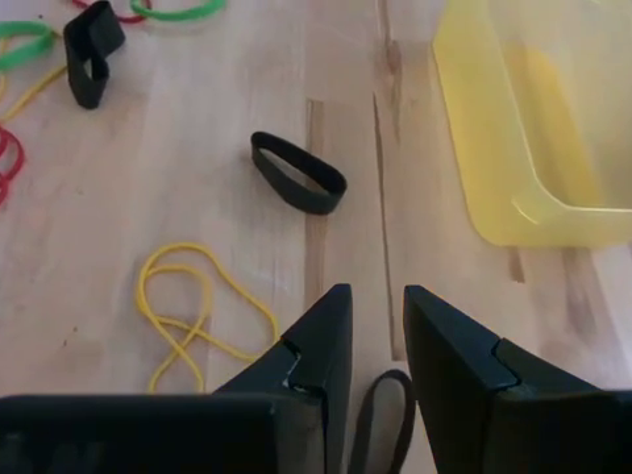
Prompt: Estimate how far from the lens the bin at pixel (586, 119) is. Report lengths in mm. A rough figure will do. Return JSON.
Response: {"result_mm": 290}

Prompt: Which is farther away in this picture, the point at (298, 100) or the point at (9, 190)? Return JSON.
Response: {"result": "point at (298, 100)"}

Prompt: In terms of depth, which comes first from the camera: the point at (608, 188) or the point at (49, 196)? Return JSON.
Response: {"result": "point at (49, 196)"}

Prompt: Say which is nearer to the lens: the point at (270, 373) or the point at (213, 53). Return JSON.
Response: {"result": "point at (270, 373)"}

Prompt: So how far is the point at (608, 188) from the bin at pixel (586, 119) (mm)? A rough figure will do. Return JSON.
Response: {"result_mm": 56}

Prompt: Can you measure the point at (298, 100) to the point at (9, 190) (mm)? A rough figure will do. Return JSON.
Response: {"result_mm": 154}

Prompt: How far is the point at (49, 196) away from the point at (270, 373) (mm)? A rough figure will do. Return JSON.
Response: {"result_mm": 192}

